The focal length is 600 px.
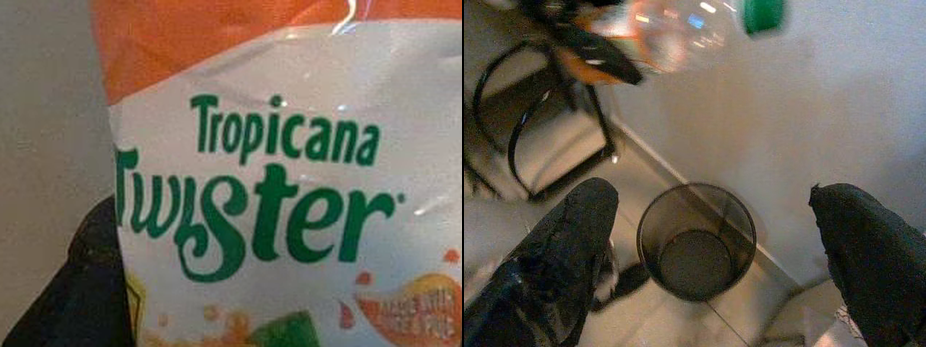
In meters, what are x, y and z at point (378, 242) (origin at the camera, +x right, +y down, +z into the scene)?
(0.015, 0.007, 0.060)

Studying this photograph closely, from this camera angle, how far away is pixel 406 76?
0.197 feet

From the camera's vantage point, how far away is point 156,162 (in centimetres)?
6.4

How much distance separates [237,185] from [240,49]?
0.014m

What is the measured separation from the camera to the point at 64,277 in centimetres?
7.0

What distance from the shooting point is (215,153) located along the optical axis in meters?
0.061

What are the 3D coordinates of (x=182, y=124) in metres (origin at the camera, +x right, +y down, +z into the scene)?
(-0.005, -0.005, 0.062)

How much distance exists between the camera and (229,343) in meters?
0.060

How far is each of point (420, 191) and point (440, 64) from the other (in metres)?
0.013

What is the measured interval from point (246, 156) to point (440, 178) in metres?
0.020

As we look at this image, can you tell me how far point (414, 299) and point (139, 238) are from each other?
0.096 feet

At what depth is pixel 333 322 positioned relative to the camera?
0.060 m

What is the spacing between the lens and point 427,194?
0.201 feet

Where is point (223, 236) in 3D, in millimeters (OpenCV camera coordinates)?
(-1, 7, 61)

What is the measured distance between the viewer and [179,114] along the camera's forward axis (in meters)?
0.062

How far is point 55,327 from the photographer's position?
0.063 metres

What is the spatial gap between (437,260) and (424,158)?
0.010 metres
